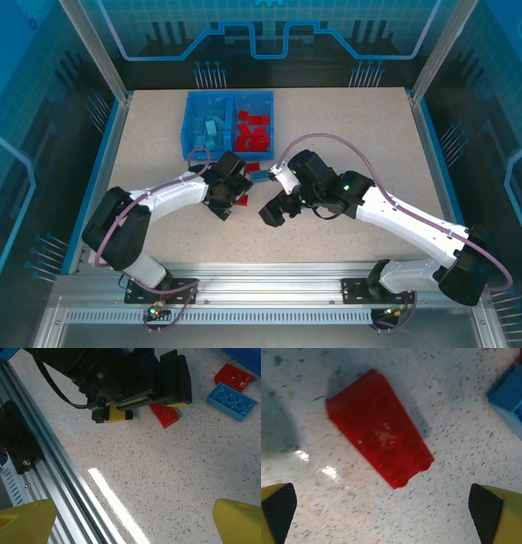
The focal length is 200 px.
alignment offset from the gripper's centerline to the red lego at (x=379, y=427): Left: 0 cm, then up: 3 cm.
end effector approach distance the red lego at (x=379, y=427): 2 cm.
